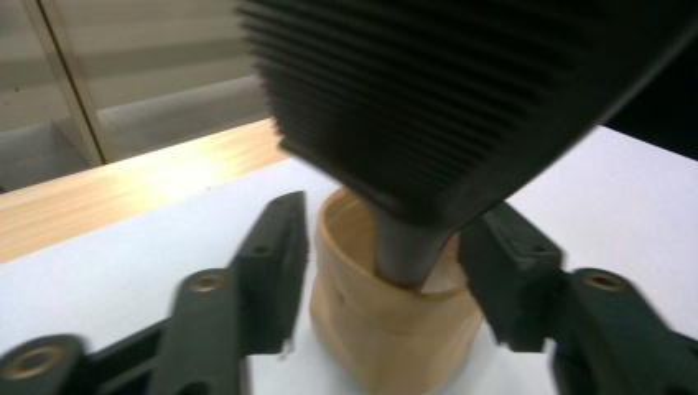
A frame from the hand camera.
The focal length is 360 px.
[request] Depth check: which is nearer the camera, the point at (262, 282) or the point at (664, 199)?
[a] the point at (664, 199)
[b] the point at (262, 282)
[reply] [b] the point at (262, 282)
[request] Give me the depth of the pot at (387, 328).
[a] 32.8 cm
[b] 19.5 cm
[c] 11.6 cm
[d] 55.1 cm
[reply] [c] 11.6 cm
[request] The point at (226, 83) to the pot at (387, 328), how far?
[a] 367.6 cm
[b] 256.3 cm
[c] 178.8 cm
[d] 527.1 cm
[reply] [c] 178.8 cm
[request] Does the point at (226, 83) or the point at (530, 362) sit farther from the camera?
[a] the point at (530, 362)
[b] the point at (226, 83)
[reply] [b] the point at (226, 83)
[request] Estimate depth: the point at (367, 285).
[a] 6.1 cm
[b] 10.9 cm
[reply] [b] 10.9 cm
